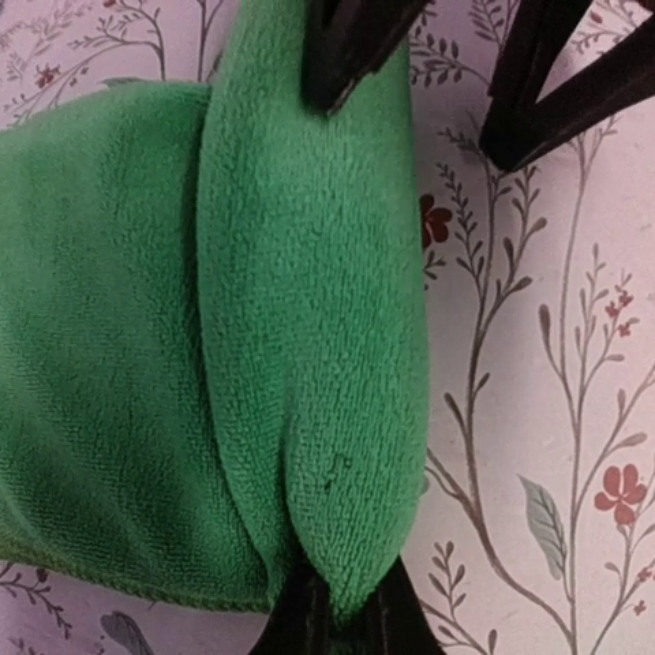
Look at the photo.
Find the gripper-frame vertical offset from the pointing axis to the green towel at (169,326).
up: 4.2 cm

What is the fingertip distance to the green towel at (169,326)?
6.6 cm

